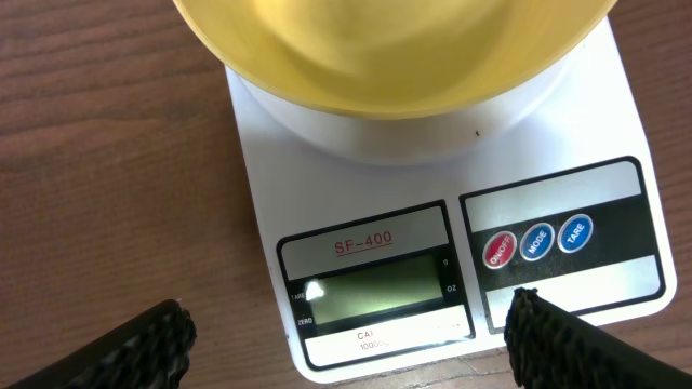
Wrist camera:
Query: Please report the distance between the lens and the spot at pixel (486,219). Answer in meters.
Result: approximately 0.134 m
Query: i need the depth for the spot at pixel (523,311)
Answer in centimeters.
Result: approximately 8.7 cm
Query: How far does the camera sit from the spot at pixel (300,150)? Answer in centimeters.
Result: approximately 14.0 cm
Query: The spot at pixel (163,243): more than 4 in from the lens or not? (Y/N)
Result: Y
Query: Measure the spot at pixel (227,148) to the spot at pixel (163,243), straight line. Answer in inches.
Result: approximately 2.1 in
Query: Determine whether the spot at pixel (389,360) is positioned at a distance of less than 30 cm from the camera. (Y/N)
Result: Y
